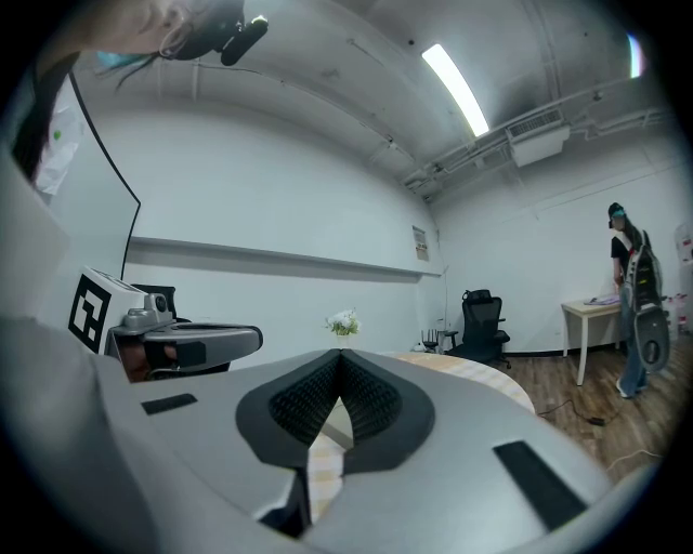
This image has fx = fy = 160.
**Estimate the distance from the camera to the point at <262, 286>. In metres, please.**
roughly 1.19m

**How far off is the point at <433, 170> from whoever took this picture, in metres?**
roughly 1.90m

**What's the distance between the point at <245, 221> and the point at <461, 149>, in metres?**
roughly 2.93m

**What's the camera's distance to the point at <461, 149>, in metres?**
roughly 1.77m

